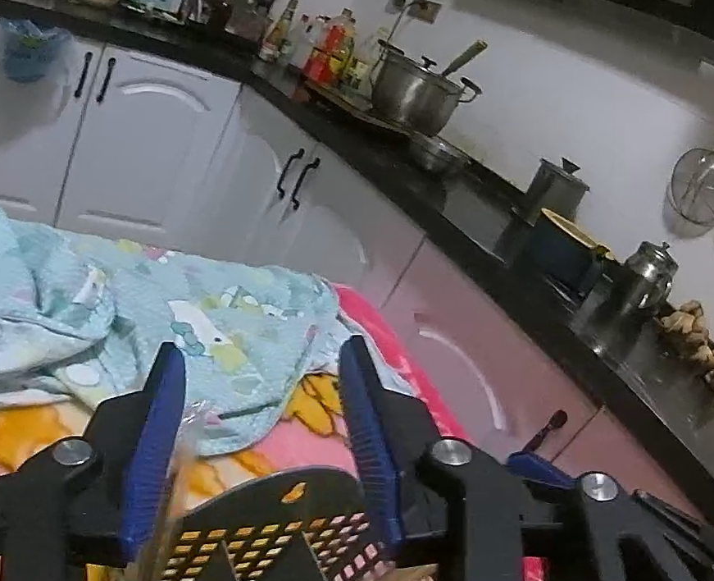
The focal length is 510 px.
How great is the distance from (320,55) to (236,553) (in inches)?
62.16

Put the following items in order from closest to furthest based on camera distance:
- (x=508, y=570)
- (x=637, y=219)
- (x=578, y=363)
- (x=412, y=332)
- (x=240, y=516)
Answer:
1. (x=508, y=570)
2. (x=240, y=516)
3. (x=578, y=363)
4. (x=412, y=332)
5. (x=637, y=219)

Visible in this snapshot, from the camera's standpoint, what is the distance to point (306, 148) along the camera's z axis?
1.07 meters

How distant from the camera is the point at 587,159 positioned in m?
1.14

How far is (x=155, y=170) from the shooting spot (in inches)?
52.55

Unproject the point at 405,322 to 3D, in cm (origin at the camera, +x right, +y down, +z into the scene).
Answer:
(8.0, 5.2, 82.4)

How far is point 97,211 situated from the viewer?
132.5 centimetres

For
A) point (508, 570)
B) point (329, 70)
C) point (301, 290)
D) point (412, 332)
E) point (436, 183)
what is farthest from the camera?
point (329, 70)

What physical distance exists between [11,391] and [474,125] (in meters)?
1.38

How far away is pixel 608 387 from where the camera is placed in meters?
0.54

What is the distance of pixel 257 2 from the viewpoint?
63.00 inches

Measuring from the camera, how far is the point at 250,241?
1.23m

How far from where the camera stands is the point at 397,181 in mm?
840

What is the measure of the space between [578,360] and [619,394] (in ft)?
0.23

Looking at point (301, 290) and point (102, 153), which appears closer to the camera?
point (301, 290)

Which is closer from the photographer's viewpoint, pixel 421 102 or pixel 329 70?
pixel 421 102

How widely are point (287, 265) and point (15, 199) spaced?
0.82m

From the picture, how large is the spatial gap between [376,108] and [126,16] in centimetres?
80.0

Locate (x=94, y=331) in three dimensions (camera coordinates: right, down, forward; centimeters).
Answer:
(-22.0, 3.9, 38.8)

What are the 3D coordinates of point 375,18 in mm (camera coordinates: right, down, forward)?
(105, -1023, 1734)

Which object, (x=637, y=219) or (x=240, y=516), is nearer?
(x=240, y=516)

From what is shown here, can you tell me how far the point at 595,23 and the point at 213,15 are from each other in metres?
1.25

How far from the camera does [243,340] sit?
51.4cm
